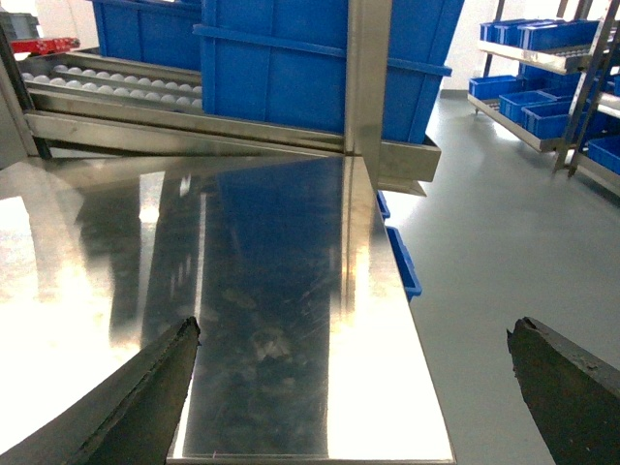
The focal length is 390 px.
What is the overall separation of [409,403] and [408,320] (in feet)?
0.285

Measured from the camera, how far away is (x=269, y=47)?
71.8cm

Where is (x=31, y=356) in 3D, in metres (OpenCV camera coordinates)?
(-0.222, 0.090, 0.299)

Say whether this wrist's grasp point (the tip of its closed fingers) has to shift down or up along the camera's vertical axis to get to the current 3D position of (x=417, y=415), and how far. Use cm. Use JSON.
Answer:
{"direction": "down", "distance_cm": 9.5}

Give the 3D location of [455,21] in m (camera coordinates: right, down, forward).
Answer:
(0.244, -0.388, 0.677)

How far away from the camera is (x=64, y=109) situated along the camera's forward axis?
2.390ft

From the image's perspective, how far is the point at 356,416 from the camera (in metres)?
0.260

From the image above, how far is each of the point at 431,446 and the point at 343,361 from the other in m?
0.085

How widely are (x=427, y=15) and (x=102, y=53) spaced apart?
97.0 centimetres

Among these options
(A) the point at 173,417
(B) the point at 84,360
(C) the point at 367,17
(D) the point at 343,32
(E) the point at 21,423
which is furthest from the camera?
(D) the point at 343,32

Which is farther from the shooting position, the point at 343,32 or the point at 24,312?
the point at 343,32

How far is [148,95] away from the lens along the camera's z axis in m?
0.933

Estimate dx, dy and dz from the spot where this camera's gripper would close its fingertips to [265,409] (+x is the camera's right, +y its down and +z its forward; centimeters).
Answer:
(-4.4, 9.2, 16.3)

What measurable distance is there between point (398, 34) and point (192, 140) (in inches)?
16.80

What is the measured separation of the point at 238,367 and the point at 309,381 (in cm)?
5.5

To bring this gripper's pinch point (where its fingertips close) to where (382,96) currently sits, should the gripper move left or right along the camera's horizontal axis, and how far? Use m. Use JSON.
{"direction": "right", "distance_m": 0.103}

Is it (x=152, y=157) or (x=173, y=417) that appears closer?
(x=173, y=417)

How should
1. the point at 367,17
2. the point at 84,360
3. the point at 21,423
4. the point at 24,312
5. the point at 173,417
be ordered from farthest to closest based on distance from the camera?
1. the point at 367,17
2. the point at 24,312
3. the point at 84,360
4. the point at 21,423
5. the point at 173,417

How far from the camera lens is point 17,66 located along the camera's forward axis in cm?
66.5

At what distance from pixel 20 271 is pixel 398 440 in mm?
399

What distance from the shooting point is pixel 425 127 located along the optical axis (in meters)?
0.777

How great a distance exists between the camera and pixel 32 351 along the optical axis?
0.304 meters

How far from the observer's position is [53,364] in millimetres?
293

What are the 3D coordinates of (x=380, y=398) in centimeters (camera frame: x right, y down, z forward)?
(4.4, 11.1, 27.2)

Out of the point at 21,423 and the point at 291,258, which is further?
the point at 291,258

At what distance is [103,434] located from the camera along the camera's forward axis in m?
0.066

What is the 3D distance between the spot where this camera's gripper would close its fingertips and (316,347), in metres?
0.222
